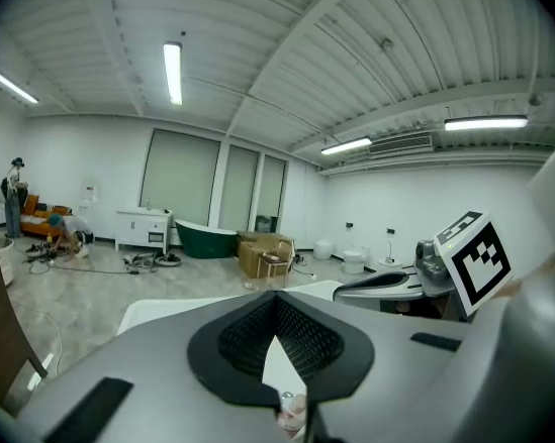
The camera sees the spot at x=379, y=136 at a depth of 2.52 m.
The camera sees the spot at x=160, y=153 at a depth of 2.63 m.
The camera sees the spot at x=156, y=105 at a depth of 2.10 m.
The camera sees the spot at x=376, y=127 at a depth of 2.29 m.
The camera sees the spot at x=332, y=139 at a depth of 2.83 m.
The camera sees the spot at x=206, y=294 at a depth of 1.71 m.
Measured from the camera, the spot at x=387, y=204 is 3.12 m away.
